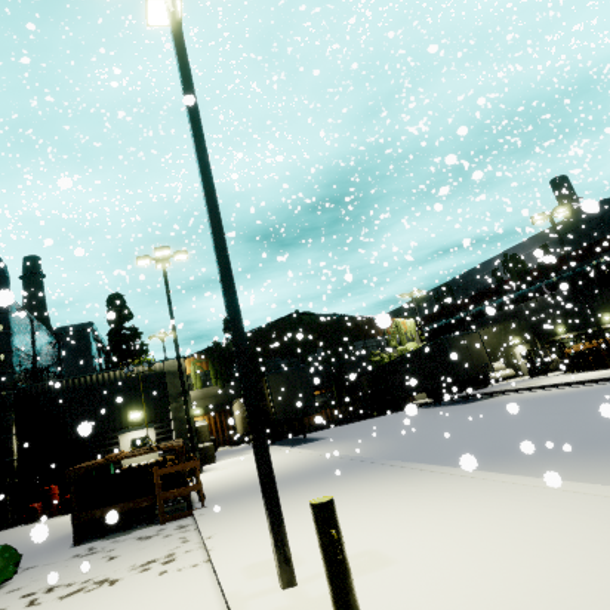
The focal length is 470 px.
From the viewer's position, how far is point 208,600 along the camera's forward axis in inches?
253

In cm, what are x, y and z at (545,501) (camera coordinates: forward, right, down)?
(732, 324, 264)

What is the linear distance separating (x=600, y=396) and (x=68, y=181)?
21.8 m

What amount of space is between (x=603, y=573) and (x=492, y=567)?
0.99m

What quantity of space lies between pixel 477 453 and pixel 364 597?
9313 mm

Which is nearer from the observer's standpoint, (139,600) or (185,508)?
(139,600)

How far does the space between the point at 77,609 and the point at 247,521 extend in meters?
3.45

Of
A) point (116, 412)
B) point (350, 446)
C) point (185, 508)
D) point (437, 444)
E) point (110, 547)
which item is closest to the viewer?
point (110, 547)

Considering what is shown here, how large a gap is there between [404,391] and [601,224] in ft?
61.0

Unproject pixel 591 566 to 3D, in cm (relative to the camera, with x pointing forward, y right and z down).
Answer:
(502, 259, 237)

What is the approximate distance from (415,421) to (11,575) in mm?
21032

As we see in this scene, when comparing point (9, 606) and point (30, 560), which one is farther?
point (30, 560)

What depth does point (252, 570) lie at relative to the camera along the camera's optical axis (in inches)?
265

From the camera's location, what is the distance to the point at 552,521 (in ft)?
21.1

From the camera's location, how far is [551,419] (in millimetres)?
17103

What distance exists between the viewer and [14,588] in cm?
886

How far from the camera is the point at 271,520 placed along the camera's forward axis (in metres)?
5.98

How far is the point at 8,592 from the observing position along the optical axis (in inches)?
341

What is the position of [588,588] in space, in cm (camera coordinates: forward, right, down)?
(460, 234, 234)

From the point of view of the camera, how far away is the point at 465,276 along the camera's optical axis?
51.3 metres

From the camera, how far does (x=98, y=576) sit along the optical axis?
8.53 meters

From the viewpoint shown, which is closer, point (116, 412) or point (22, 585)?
point (22, 585)

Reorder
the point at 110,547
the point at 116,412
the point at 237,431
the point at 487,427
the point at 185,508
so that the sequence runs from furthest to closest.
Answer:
the point at 237,431, the point at 116,412, the point at 487,427, the point at 185,508, the point at 110,547
